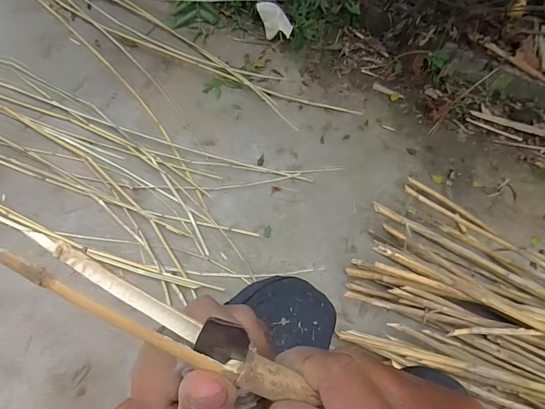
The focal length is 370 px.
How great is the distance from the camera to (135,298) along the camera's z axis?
15.1 cm

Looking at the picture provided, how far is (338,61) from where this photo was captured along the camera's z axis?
1.325 meters

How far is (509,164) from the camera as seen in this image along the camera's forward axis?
1.197 m

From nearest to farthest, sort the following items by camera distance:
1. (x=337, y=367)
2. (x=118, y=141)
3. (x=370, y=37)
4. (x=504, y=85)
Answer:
(x=337, y=367) < (x=118, y=141) < (x=504, y=85) < (x=370, y=37)

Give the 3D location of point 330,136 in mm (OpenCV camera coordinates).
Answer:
(179, -210, 1161)

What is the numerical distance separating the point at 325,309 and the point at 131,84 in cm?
101.3

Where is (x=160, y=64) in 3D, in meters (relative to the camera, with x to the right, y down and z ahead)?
(-0.378, -0.468, 1.239)

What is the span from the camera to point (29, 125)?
1.068 m

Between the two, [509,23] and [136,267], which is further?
[509,23]

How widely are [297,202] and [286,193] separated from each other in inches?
1.54

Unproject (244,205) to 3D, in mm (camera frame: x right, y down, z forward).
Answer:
(-78, 2, 1015)

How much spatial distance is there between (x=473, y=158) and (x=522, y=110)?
28.3 cm

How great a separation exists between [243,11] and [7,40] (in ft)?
2.719

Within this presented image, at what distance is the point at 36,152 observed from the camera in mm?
1024

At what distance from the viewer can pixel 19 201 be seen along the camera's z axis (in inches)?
37.84

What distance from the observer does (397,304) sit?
856mm

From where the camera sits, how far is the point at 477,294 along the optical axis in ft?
2.552

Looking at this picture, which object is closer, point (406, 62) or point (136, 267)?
point (136, 267)

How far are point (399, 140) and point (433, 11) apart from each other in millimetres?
486

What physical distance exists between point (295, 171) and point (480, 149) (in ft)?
2.020

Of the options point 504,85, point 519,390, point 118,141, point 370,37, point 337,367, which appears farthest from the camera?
point 370,37

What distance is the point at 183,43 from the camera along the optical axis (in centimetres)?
131.1

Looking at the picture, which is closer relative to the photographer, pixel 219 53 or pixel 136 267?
pixel 136 267
